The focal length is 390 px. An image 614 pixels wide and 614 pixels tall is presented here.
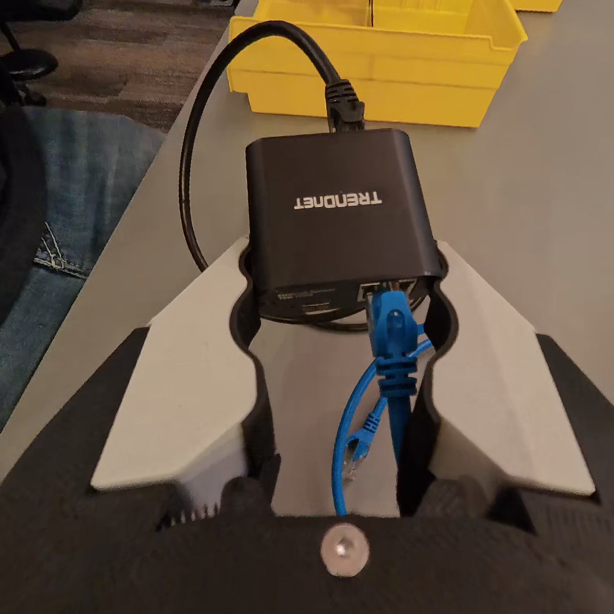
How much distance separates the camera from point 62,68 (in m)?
1.84

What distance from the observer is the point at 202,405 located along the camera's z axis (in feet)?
0.25

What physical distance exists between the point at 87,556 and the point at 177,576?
15 mm

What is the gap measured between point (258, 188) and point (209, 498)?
0.08 metres

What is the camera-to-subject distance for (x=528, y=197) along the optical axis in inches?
14.53

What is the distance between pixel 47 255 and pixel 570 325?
0.43 meters

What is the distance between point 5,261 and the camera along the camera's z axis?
0.32m

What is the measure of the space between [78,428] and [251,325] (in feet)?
0.15

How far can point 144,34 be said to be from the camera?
2019mm

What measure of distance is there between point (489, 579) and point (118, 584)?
0.04 meters

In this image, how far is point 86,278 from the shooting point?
1.184ft

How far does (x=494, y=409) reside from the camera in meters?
0.07

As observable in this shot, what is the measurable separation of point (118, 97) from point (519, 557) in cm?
207.6

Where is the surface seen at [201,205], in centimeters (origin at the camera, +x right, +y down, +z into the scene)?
(-9.6, -9.7, 37.1)

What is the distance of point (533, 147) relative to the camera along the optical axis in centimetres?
41.2

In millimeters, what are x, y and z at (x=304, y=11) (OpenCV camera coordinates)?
(-1, -405, 510)

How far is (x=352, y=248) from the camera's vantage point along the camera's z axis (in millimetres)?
105

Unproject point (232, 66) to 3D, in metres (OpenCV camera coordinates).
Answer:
(-0.074, -0.249, 0.396)
